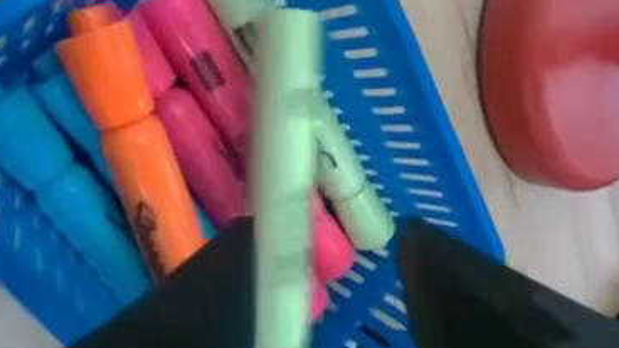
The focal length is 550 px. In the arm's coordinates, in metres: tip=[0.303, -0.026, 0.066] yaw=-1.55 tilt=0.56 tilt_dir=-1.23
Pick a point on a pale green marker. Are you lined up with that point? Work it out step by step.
Pale green marker: at (286, 88)
Going straight down, the gripper lands at: (210, 174)
Gap right in the picture: about 0.014 m
Gap up in the picture: about 0.025 m
Picture right, in the arm's axes = (cos(yaw), sin(yaw)) = (cos(-1.55), sin(-1.55)) = (0.021, -1.000)
Picture up, in the arm's axes = (-sin(yaw), cos(yaw)) = (1.000, 0.021)
Move = gap right * picture right + gap up * picture up = 0.014 * (0.021, -1.000) + 0.025 * (1.000, 0.021) = (0.025, -0.013) m
Target = tip + move = (0.303, -0.026) + (0.025, -0.013) = (0.328, -0.039) m
Length of the move = sqrt(0.025^2 + (-0.013)^2) = 0.028 m
Lined up (within 0.02 m)? 0.028 >= 0.02, so no
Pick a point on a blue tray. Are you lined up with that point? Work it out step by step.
Blue tray: at (389, 88)
Going straight down, the gripper lands at: (210, 174)
Gap right in the picture: about 0.051 m
Gap up in the picture: about 0.023 m
Picture right, in the arm's axes = (cos(yaw), sin(yaw)) = (cos(-1.55), sin(-1.55)) = (0.021, -1.000)
Picture up, in the arm's axes = (-sin(yaw), cos(yaw)) = (1.000, 0.021)
Move = gap right * picture right + gap up * picture up = 0.051 * (0.021, -1.000) + 0.023 * (1.000, 0.021) = (0.024, -0.051) m
Target = tip + move = (0.303, -0.026) + (0.024, -0.051) = (0.327, -0.077) m
Length of the move = sqrt(0.024^2 + (-0.051)^2) = 0.056 m
Lined up (within 0.02 m)? 0.056 >= 0.02, so no
